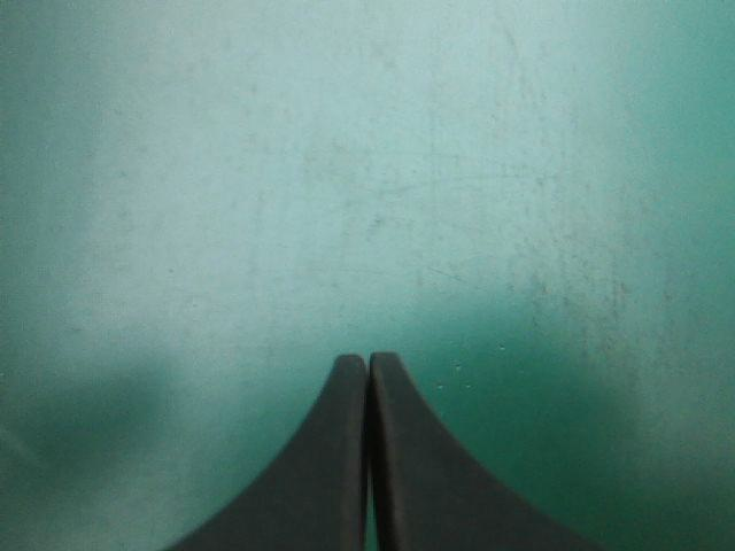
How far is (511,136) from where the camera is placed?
0.325 m

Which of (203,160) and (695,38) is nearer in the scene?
(203,160)

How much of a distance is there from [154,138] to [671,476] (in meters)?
0.344

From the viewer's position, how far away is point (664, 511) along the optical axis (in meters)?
0.336

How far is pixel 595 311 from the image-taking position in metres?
0.336

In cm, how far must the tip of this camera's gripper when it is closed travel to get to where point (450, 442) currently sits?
3.9

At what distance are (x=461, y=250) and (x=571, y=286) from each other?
82 millimetres

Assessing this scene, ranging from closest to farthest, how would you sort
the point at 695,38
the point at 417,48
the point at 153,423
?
the point at 153,423
the point at 417,48
the point at 695,38

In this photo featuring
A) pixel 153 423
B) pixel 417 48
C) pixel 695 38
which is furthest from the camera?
pixel 695 38

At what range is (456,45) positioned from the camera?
12.40 inches

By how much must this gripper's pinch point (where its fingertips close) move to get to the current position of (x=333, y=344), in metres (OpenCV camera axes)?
(-0.014, 0.011, 0.124)

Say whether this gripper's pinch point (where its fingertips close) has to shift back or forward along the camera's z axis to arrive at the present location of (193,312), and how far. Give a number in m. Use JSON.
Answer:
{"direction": "forward", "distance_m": 0.096}

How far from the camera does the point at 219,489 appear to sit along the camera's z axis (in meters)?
0.210

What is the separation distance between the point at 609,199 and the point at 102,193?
0.293 metres

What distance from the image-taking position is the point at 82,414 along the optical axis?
191mm

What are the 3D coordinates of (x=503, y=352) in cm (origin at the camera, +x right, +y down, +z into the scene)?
(7.2, 5.5, 29.3)

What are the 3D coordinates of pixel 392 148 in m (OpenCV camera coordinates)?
(0.014, -0.049, 0.280)

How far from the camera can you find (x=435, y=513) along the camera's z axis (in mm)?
65

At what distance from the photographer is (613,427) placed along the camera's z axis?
32.6 cm

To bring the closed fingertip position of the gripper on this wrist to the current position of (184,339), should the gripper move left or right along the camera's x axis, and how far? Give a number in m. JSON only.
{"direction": "left", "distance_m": 0.068}

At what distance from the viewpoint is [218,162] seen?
0.762 ft

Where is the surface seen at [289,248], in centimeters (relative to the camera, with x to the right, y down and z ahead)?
(-3.1, 0.1, 24.2)

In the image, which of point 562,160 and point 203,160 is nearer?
point 203,160

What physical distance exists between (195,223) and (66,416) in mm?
80

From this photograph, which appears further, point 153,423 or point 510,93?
point 510,93

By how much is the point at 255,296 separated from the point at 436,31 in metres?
0.179

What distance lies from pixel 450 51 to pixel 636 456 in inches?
10.02
